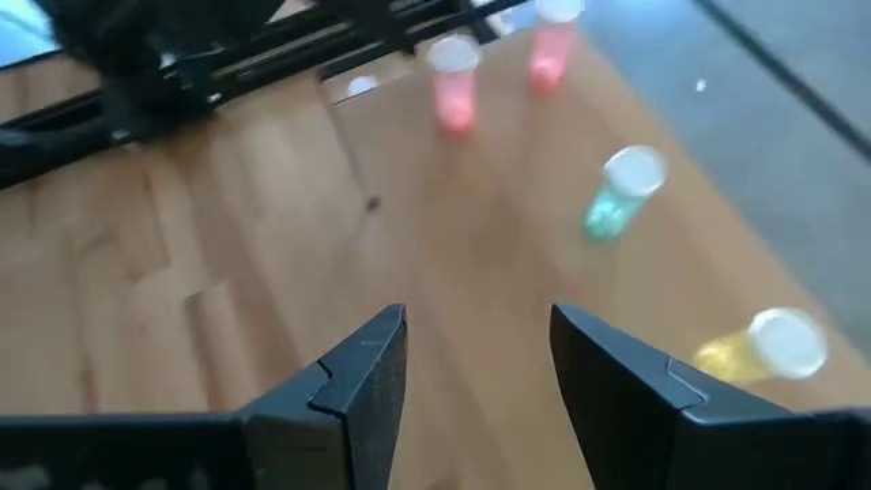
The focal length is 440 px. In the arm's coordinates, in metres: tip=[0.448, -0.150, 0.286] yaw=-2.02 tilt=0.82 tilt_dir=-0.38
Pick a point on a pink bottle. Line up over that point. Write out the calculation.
Pink bottle: at (455, 53)
Spot straight below the gripper: (484, 395)
Error right in the picture ≈ -0.010 m
Error up in the picture ≈ 0.177 m
Picture right, in the arm's axes = (cos(yaw), sin(yaw)) = (cos(-2.02), sin(-2.02)) = (-0.434, -0.901)
Picture up, in the arm's axes = (-sin(yaw), cos(yaw)) = (0.901, -0.434)
Move = error right × picture right + error up × picture up = -0.010 × (-0.434, -0.901) + 0.177 × (0.901, -0.434) = (0.164, -0.068) m
New position = tip + move = (0.448, -0.150) + (0.164, -0.068) = (0.612, -0.218) m
Length of the move = √(0.164² + (-0.068)²) = 0.178 m
Lined up before moving (within 0.02 m)? 0.178 ≥ 0.02, so no
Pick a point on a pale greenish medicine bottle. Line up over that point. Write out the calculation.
Pale greenish medicine bottle: at (636, 168)
Spot straight below the gripper: (484, 395)
Error right in the picture ≈ 0.077 m
Error up in the picture ≈ 0.097 m
Picture right, in the arm's axes = (cos(yaw), sin(yaw)) = (cos(-2.02), sin(-2.02)) = (-0.434, -0.901)
Picture up, in the arm's axes = (-sin(yaw), cos(yaw)) = (0.901, -0.434)
Move = error right × picture right + error up × picture up = 0.077 × (-0.434, -0.901) + 0.097 × (0.901, -0.434) = (0.054, -0.111) m
New position = tip + move = (0.448, -0.150) + (0.054, -0.111) = (0.502, -0.261) m
Length of the move = √(0.054² + (-0.111)²) = 0.123 m
Lined up before moving (within 0.02 m)? 0.123 ≥ 0.02, so no
